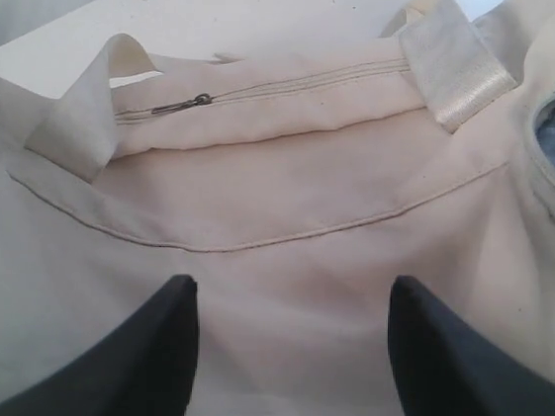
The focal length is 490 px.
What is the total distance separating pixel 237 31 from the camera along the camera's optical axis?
436 millimetres

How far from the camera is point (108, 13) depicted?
1.619ft

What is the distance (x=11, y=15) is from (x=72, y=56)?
0.117m

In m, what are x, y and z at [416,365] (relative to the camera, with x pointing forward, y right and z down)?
(0.099, 0.028, 0.031)

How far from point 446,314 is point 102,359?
0.210 ft

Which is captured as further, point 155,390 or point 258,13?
point 258,13

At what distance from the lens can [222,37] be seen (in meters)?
0.433

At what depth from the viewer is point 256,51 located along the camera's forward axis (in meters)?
0.411

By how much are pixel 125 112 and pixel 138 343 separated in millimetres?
244

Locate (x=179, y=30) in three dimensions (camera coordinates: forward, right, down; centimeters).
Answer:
(45.1, -9.2, -16.7)

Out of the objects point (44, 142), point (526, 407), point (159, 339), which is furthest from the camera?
point (44, 142)

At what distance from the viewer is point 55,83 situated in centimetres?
44.1

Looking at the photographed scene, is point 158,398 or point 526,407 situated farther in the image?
point 158,398

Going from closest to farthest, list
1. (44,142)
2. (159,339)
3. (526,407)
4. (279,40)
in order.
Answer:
(526,407) → (159,339) → (44,142) → (279,40)

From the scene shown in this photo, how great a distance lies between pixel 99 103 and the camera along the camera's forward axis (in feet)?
0.894

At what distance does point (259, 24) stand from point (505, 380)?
1.360ft

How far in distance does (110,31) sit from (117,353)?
0.457 metres

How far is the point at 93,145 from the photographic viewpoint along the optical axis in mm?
259

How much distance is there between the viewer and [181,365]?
0.347ft

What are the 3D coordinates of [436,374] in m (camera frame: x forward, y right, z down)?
(0.089, 0.028, 0.030)

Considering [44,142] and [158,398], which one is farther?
[44,142]

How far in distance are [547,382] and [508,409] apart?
0.011 meters

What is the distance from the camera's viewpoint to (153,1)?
49.2cm
